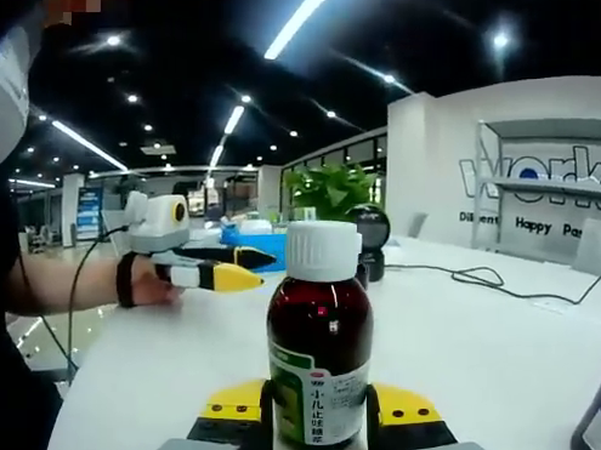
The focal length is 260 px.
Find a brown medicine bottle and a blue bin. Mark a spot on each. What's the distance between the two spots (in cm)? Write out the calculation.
Brown medicine bottle: pixel (319, 317), depth ≈ 8.9 cm
Blue bin: pixel (271, 244), depth ≈ 50.0 cm
Difference across the image ≈ 12.3 cm
Depth difference = 50.0 - 8.9 = 41.1 cm
Straight-line distance = sqrt(difference across the image^2 + depth difference^2) = sqrt(12.3^2 + 41.1^2) = 42.9 cm
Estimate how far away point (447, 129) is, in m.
2.656
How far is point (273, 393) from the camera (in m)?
0.103
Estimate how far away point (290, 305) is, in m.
0.093
